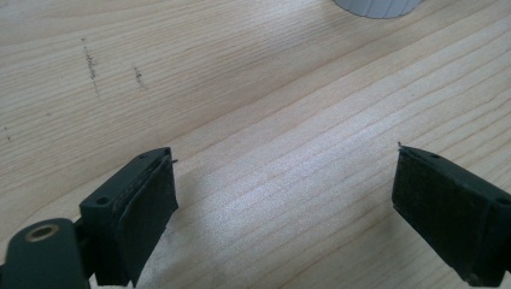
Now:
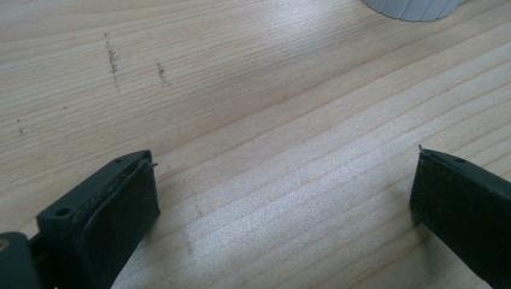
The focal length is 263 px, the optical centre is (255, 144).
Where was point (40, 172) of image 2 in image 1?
[30, 176]
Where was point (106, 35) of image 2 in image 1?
[84, 40]
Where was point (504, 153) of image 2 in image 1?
[449, 145]
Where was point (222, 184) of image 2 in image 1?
[197, 182]
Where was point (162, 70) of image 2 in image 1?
[139, 74]
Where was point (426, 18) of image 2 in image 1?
[389, 15]
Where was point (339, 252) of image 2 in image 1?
[299, 238]
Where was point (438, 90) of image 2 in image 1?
[396, 87]
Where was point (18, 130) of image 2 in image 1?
[6, 137]
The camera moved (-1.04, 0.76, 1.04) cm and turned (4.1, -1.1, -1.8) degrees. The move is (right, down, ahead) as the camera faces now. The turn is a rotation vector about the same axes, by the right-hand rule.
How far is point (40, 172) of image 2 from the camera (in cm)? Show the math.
In image 1: (30, 176)
Lens distortion: small
Without the rotation = (30, 176) rotated by (-4.1, 1.1, 1.8) degrees = (35, 188)
Shift in y = 188 - 172 = 16 px
Pixels from centre = 188 - 144 = 44 px
Depth = (focal length · move down - pixels from centre · move ahead) / shift = (263 · 0.76 - 44 · 1.04) / 16 = (199.88 - 45.76) / 16 = 154.12 / 16 = 9.6 cm
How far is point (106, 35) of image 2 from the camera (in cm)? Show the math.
In image 1: (84, 40)
Lens distortion: small
Without the rotation = (84, 40) rotated by (-4.1, 1.1, 1.8) degrees = (98, 57)
Shift in y = 57 - 35 = 22 px
Pixels from centre = 57 - 144 = -87 px
Depth = (focal length · move down - pixels from centre · move ahead) / shift = (263 · 0.76 - (-87) · 1.04) / 22 = (199.88 - (-90.48)) / 22 = 290.36 / 22 = 13.2 cm
